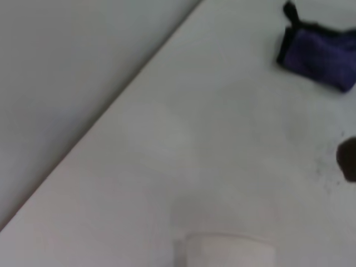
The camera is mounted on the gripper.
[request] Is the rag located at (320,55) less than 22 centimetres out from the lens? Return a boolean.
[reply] False
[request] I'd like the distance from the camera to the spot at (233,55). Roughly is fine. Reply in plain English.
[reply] The depth of the spot at (233,55) is 47 centimetres.
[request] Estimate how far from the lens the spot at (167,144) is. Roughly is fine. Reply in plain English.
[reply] The spot at (167,144) is at a depth of 40 centimetres.
